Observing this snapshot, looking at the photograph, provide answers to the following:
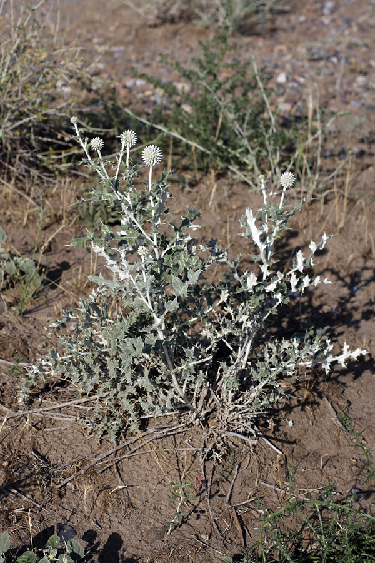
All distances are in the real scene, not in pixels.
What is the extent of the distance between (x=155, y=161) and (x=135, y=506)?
1808 mm

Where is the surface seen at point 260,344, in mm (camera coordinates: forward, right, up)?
(3387, 516, -441)

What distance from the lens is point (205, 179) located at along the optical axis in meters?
5.03

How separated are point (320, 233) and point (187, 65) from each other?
12.4 ft

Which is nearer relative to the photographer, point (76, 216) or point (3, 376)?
point (3, 376)

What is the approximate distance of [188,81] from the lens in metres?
6.62

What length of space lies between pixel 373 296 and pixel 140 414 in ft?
7.35

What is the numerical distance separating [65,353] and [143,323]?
0.85 metres

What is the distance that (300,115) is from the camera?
227 inches

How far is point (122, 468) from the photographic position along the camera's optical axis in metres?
2.74

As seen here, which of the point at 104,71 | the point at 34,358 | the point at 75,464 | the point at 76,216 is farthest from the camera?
the point at 104,71

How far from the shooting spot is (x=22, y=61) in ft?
15.2

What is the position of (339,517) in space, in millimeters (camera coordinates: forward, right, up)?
(2438, 769, -1189)

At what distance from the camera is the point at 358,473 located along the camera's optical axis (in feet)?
9.29

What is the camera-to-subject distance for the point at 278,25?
28.3ft

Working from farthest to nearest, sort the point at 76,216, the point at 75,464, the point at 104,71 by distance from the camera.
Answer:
the point at 104,71 → the point at 76,216 → the point at 75,464

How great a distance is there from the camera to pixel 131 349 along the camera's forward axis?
7.77 ft

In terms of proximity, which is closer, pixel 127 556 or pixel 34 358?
pixel 127 556

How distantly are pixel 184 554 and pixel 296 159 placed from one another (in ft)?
12.9

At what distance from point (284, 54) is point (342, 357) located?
6329mm

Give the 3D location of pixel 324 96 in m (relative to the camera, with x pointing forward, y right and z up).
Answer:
(6.62, 1.87, 2.53)

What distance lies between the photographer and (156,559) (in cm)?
238
